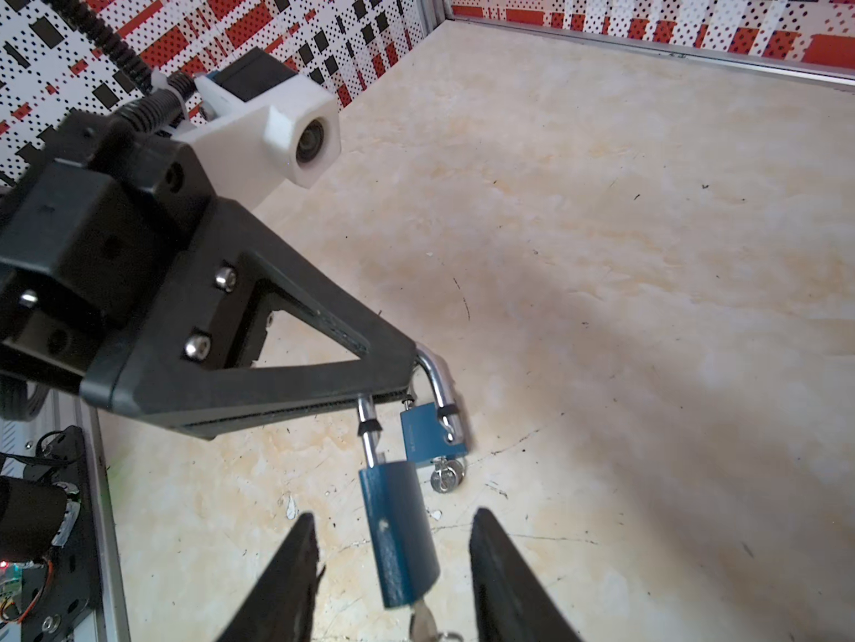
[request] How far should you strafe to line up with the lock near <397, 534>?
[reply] 4 mm right.
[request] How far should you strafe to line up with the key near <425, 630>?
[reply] 10 mm right.
